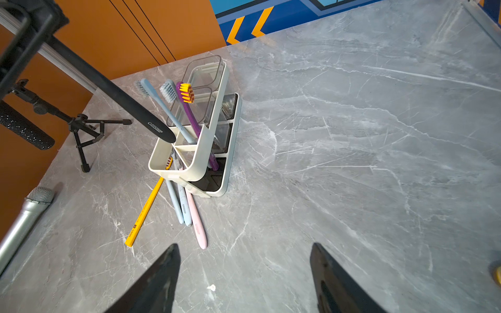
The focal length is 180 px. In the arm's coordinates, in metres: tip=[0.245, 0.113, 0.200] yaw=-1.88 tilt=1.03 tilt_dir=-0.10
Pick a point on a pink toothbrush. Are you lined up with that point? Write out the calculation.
Pink toothbrush: at (197, 223)
Spot straight below the gripper: (288, 259)
Offset right in the image ≈ -0.151 m
Offset up in the image ≈ 0.050 m
Image right, in the arm's axes = (cos(yaw), sin(yaw)) = (cos(-1.88), sin(-1.88)) = (-0.304, -0.953)
Image up, in the arm's axes = (-sin(yaw), cos(yaw)) = (0.953, -0.304)
Move = offset right × image right + offset up × image up = -0.151 × (-0.304, -0.953) + 0.050 × (0.953, -0.304) = (0.094, 0.129) m
Target = tip + move = (0.245, 0.113) + (0.094, 0.129) = (0.339, 0.242) m
Length of the move = √(0.094² + 0.129²) = 0.160 m
Lined up (within 0.02 m)? 0.160 ≥ 0.02, so no
